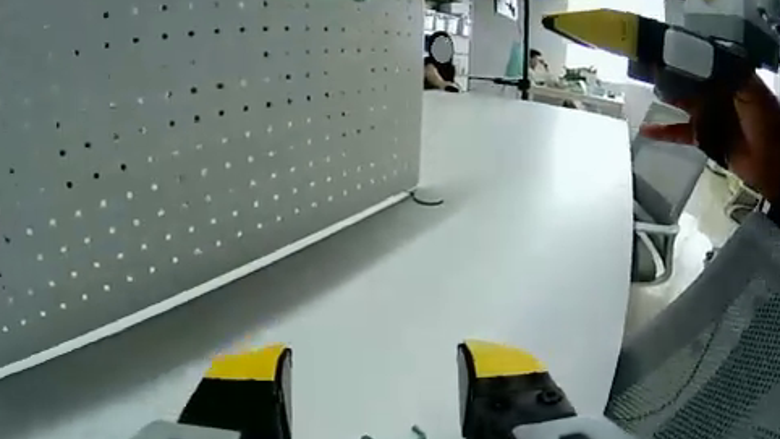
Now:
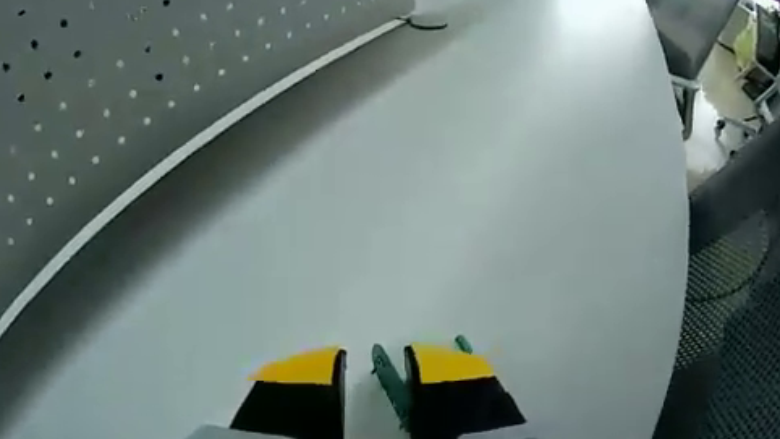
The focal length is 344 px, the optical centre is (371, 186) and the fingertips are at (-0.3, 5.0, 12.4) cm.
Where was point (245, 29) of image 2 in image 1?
[262, 202]
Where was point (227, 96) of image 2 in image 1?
[243, 253]
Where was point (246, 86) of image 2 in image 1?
[259, 247]
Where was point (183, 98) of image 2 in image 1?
[207, 249]
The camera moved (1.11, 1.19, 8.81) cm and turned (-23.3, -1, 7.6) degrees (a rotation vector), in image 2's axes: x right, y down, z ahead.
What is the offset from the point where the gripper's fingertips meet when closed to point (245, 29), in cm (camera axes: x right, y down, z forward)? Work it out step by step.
Match in image 1: (262, 202)
Lens distortion: too large to triangulate
Estimated depth ≈ 26.0 cm
Right of the camera ≈ -10.9 cm
Down from the camera ≈ -13.4 cm
From the fingertips = (right, down, depth) - fingertips = (-10.9, -13.4, 26.0) - (-0.3, 5.0, 12.4) = (-10.6, -18.4, 13.6) cm
If I closed now, would that point be between the fingertips? no
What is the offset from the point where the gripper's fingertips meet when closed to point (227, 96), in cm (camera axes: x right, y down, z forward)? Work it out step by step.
Match in image 1: (243, 253)
Lens distortion: too large to triangulate
Estimated depth ≈ 27.7 cm
Right of the camera ≈ -12.7 cm
Down from the camera ≈ -7.9 cm
From the fingertips = (right, down, depth) - fingertips = (-12.7, -7.9, 27.7) - (-0.3, 5.0, 12.4) = (-12.4, -12.9, 15.3) cm
If I closed now, would that point be between the fingertips? no
